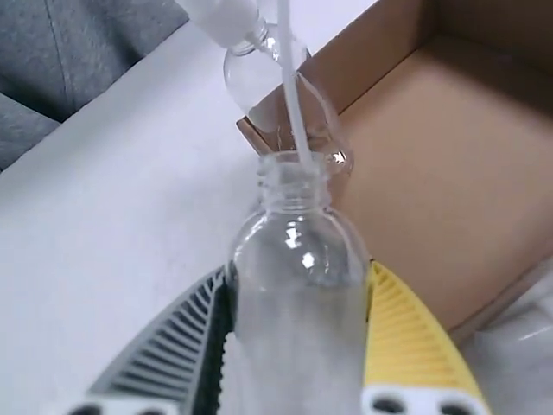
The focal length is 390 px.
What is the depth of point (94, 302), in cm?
26.6
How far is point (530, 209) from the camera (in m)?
0.192
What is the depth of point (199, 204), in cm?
27.6
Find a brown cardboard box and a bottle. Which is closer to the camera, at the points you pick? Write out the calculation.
Brown cardboard box: at (438, 86), depth ~ 24.7 cm
Bottle: at (298, 263), depth ~ 10.4 cm
Depths: 10.4 < 24.7
Closer to the camera: bottle
